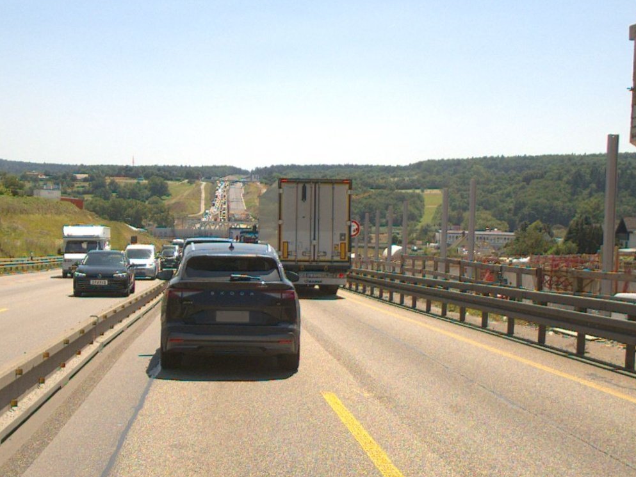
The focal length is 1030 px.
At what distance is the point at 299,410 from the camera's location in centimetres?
1015

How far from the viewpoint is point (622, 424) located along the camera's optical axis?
32.0 ft

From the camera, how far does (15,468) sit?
7138mm

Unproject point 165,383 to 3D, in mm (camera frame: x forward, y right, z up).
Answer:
(12030, -1791, -1617)

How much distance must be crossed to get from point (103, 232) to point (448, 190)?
20559 millimetres

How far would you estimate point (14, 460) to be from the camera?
7410 millimetres

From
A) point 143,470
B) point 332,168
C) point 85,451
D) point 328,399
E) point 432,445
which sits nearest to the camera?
point 143,470

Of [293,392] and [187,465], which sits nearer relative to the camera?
[187,465]

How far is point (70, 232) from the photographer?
57.1 metres

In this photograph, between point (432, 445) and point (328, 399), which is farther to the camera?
point (328, 399)

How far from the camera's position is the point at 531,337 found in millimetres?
19819

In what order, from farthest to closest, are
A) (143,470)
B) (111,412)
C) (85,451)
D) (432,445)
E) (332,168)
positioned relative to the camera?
(332,168), (111,412), (432,445), (85,451), (143,470)

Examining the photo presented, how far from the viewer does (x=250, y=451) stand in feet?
26.4

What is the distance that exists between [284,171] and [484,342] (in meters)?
18.6

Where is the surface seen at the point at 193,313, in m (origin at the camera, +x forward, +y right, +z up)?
(12.47, -1.51, -0.87)

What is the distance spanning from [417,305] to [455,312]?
343cm

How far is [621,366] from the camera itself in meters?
15.0

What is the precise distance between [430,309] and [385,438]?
20579 mm

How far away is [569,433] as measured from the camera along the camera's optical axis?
917 centimetres

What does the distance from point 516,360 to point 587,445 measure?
272 inches

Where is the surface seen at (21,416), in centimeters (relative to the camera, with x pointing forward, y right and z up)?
(869, -254, -145)

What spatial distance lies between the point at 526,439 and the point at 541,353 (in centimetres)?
796

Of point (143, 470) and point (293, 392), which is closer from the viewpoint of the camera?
point (143, 470)
